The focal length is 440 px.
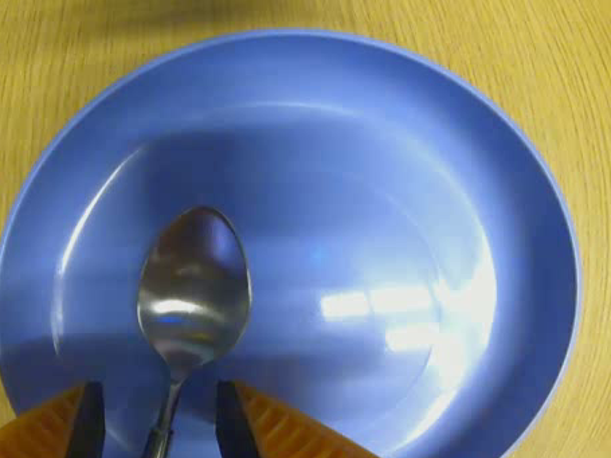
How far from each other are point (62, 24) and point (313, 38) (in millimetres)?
126

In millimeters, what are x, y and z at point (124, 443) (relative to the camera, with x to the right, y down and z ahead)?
(-63, 97, 141)

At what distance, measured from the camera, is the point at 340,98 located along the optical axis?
0.155m

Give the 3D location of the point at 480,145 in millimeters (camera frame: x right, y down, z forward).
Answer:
(65, -32, 147)

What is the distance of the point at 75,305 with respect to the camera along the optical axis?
145mm

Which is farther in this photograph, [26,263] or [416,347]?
[416,347]

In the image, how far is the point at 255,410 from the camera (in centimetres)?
12.3

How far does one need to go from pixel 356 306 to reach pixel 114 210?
96mm

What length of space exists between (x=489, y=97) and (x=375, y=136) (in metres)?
0.061

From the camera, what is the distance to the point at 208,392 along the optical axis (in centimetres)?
15.1

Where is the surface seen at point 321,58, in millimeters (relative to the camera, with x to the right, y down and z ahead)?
(9, -66, 143)

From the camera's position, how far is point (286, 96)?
15.4 centimetres

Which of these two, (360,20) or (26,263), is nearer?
(26,263)

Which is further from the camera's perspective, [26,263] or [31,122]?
[31,122]

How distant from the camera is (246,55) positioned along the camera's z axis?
0.139 m

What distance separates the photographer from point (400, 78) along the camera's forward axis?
143mm

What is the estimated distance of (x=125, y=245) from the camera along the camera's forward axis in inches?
5.86

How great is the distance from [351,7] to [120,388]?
0.201m

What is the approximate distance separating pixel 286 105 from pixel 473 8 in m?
0.112

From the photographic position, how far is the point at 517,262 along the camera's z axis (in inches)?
5.94

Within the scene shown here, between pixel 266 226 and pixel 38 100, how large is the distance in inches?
4.78
